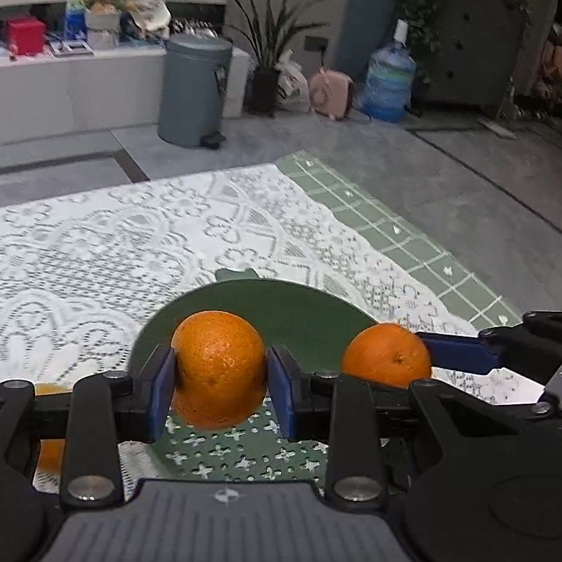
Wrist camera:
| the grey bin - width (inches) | 9.3 |
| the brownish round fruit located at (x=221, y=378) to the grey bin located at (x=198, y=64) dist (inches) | 61.2 |
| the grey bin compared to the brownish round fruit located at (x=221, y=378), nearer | brownish round fruit |
